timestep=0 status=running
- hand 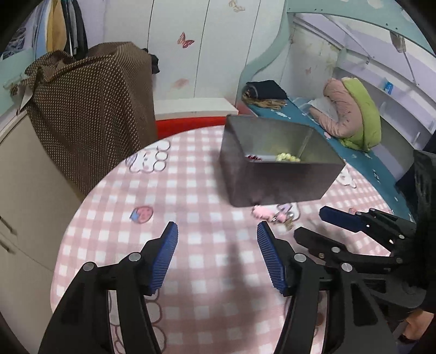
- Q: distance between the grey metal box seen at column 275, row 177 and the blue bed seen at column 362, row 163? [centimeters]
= 131.3
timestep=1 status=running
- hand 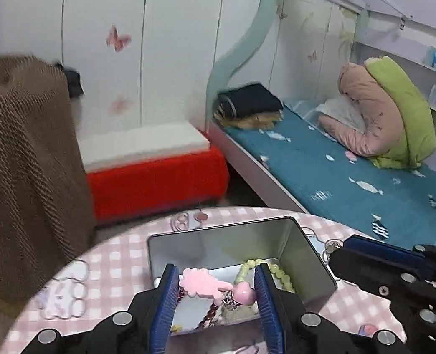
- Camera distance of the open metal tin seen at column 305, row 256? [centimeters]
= 22.8
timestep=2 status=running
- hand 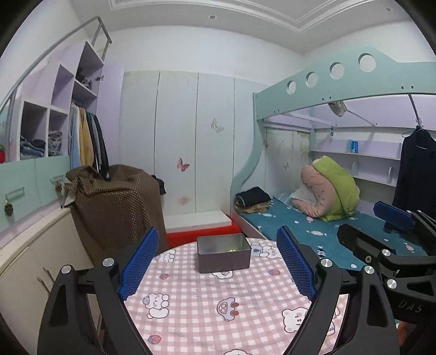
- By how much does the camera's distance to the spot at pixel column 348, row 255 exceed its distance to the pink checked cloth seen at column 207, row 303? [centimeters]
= 45.7
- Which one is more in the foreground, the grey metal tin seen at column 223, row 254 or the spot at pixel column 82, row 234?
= grey metal tin seen at column 223, row 254
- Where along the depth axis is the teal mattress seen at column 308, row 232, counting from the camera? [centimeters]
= 115.0
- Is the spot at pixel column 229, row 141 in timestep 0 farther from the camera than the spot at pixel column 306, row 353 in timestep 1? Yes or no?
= yes
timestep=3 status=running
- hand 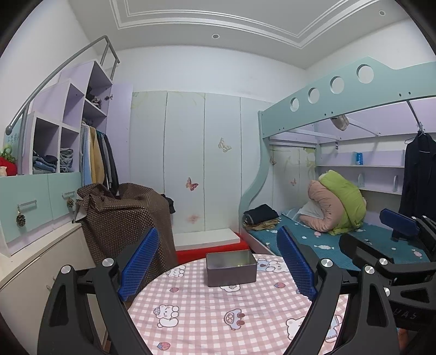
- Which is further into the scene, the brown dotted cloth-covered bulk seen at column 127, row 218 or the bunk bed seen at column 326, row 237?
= bunk bed
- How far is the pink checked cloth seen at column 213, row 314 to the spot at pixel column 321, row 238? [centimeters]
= 129.7
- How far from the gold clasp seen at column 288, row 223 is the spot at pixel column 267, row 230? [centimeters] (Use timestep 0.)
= 9.4
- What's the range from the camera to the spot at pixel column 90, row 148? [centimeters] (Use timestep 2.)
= 94.2
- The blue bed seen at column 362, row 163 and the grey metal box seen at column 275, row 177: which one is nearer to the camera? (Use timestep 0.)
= grey metal box
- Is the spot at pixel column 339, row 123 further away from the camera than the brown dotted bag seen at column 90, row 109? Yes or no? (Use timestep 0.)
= yes
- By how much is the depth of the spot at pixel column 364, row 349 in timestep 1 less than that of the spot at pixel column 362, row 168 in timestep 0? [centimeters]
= 83.2
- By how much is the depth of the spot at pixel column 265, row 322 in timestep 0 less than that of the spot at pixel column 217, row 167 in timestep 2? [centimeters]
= 163.2
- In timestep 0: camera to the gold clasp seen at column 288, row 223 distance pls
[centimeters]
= 18.3
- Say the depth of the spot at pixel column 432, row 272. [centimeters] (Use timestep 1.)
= 9.7
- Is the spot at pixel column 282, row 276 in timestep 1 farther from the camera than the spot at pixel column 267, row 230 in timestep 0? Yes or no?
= yes
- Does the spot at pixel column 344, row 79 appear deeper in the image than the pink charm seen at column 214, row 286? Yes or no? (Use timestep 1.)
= yes
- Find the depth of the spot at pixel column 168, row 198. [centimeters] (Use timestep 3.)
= 151.9
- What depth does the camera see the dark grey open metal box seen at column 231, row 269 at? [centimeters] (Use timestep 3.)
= 42.0
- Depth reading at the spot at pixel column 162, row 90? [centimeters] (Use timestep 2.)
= 142.1
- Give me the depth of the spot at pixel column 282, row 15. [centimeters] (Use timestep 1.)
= 133.9
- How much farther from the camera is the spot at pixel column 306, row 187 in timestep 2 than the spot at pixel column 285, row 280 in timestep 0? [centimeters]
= 152.8
